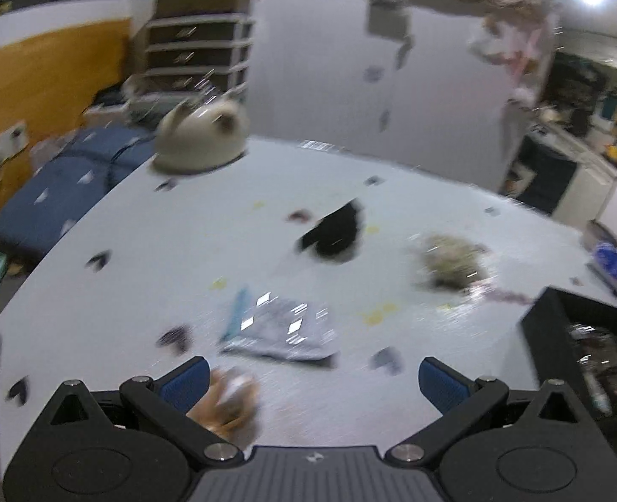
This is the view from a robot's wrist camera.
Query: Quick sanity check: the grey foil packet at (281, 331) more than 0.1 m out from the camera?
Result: Yes.
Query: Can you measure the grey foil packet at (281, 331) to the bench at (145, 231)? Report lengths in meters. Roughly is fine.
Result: Approx. 0.23 m.
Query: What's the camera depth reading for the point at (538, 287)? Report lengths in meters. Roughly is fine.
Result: Approx. 0.40 m.
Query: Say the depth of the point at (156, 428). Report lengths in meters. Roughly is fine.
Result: Approx. 0.07 m.
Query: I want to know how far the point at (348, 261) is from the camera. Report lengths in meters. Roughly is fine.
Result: Approx. 0.37 m.
